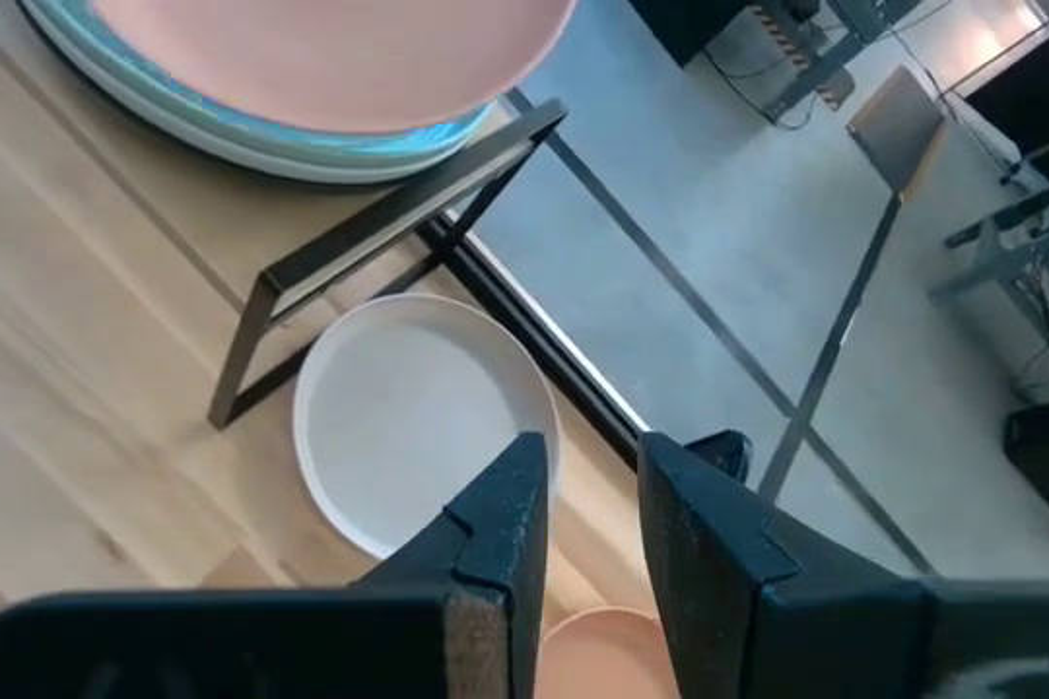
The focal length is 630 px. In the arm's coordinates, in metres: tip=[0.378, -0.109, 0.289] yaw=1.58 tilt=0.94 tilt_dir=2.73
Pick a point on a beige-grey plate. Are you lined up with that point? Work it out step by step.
Beige-grey plate: at (416, 437)
Going straight down, the gripper lands at: (295, 601)
Error right in the image ≈ 0.061 m
Error up in the image ≈ 0.106 m
Image right, in the arm's axes = (cos(yaw), sin(yaw)) = (cos(1.58), sin(1.58)) = (-0.009, 1.000)
Image up, in the arm's axes = (-sin(yaw), cos(yaw)) = (-1.000, -0.009)
Move = error right × image right + error up × image up = 0.061 × (-0.009, 1.000) + 0.106 × (-1.000, -0.009) = (-0.107, 0.060) m
Target = tip + move = (0.378, -0.109) + (-0.107, 0.060) = (0.271, -0.049) m
Distance to move = √((-0.107)² + 0.060²) = 0.123 m
Lined up (within 0.02 m)? 0.123 ≥ 0.02, so no
